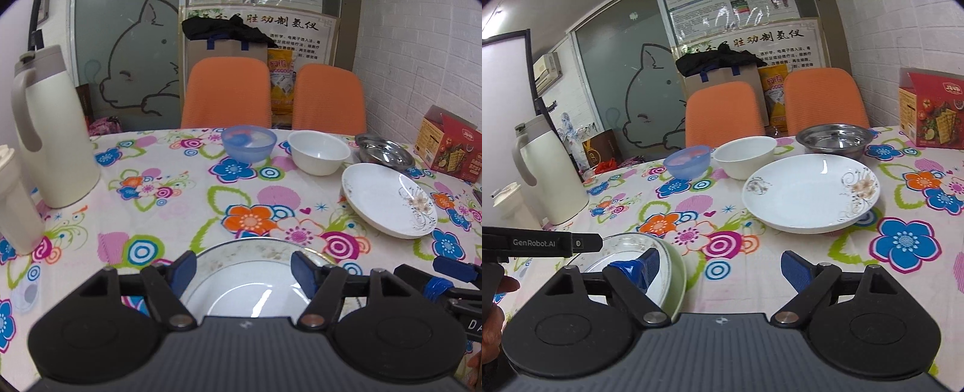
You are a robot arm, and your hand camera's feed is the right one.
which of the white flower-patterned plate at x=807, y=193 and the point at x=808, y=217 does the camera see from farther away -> white flower-patterned plate at x=807, y=193
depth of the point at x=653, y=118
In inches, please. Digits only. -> 61.2
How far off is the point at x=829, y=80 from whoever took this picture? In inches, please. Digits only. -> 31.3
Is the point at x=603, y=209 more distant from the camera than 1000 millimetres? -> No.
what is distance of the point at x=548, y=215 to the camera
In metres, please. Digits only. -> 0.420
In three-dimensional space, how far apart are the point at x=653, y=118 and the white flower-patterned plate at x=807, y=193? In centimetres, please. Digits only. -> 152.3
